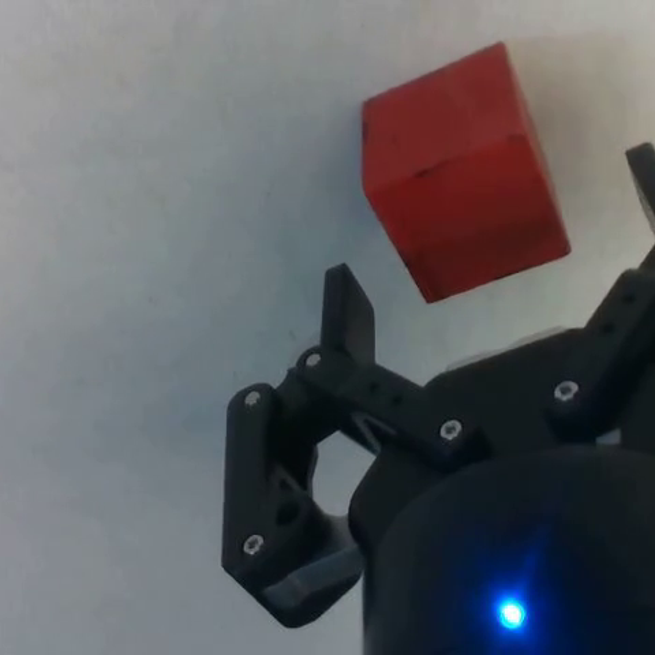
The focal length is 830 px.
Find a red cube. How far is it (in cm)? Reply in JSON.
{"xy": [463, 172], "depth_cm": 22.2}
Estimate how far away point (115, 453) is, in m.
0.397
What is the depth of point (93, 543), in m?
0.453
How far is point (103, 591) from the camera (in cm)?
49.1
